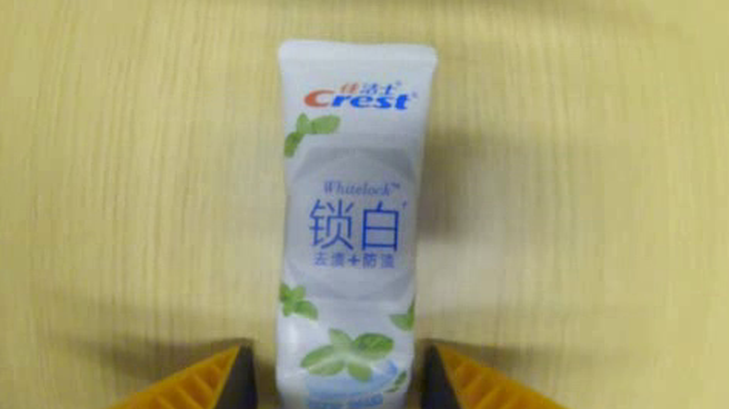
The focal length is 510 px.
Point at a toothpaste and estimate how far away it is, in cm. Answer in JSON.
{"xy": [346, 256], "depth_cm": 10.6}
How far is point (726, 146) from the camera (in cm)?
13.7
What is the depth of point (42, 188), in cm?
14.2
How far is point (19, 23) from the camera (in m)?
0.147
